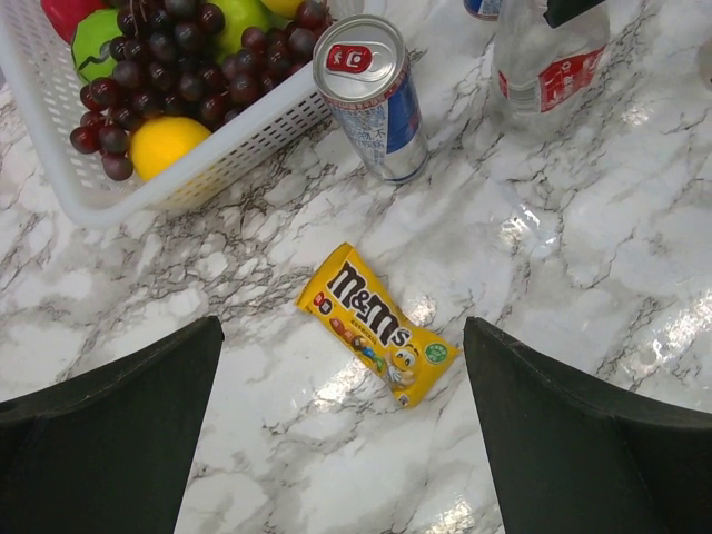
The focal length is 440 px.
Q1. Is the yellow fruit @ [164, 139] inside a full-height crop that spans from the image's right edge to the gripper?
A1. no

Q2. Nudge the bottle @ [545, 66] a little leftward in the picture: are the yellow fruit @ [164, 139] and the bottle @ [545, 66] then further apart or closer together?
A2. closer together

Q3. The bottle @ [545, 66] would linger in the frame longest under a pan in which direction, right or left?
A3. right

